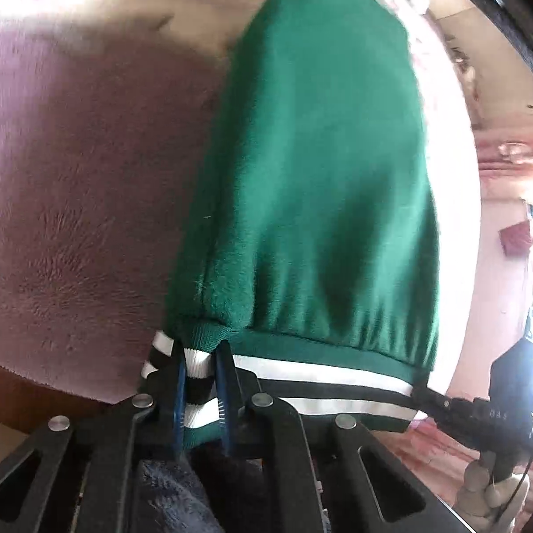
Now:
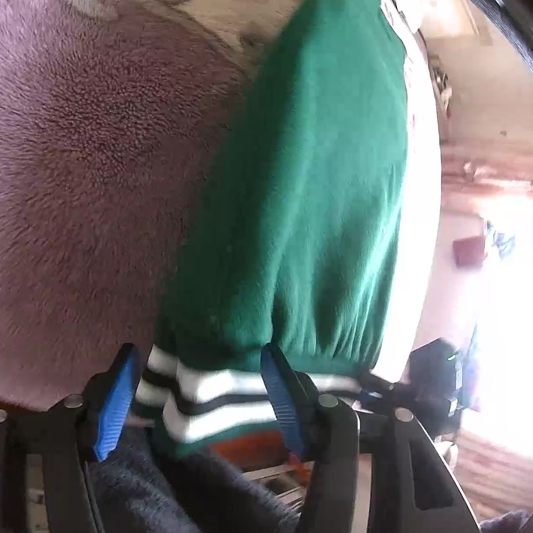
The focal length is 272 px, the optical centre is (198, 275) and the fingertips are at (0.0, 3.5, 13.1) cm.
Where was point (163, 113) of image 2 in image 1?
[154, 124]
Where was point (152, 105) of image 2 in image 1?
[143, 118]
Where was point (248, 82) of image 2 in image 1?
[225, 81]
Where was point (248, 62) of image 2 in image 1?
[229, 66]
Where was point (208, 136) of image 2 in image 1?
[199, 139]
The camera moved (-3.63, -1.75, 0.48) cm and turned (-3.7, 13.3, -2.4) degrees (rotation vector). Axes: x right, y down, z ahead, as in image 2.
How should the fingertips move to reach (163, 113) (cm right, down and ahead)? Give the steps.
Match in image 1: (154, 124)
Lens distortion: large, but it mostly cancels out here
Without the rotation = (154, 124) rotated by (3.7, -13.3, 2.4) degrees = (90, 85)
Disparity in x = 90 - 163 = -73 px
Pixels from centre = 90 - 198 = -108 px
Depth = (focal length * move right - pixels from centre * move ahead) / disparity = (272 * (-3.63) - (-108) * 0.48) / (-73) = (-987.36 - (-51.84)) / (-73) = -935.52 / (-73) = 12.8 cm
Right of the camera ~ -1.9 cm
Down from the camera ~ -8.8 cm
From the fingertips = (right, down, depth) - fingertips = (-1.9, -8.8, 12.8) - (0.0, 3.5, 13.1) = (-1.9, -12.3, -0.3) cm
Between the fingers? no
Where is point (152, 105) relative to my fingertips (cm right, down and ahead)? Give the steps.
Match in image 1: (143, 118)
Lens distortion: large, but it mostly cancels out here
Without the rotation = (143, 118) rotated by (3.7, -13.3, 2.4) degrees = (77, 76)
Disparity in x = 77 - 152 = -75 px
Pixels from centre = 77 - 198 = -121 px
Depth = (focal length * move right - pixels from centre * move ahead) / disparity = (272 * (-3.63) - (-121) * 0.48) / (-75) = (-987.36 - (-58.08)) / (-75) = -929.28 / (-75) = 12.4 cm
Right of the camera ~ -2.5 cm
Down from the camera ~ -9.2 cm
From the fingertips = (right, down, depth) - fingertips = (-2.5, -9.2, 12.4) - (0.0, 3.5, 13.1) = (-2.5, -12.7, -0.7) cm
Between the fingers? no
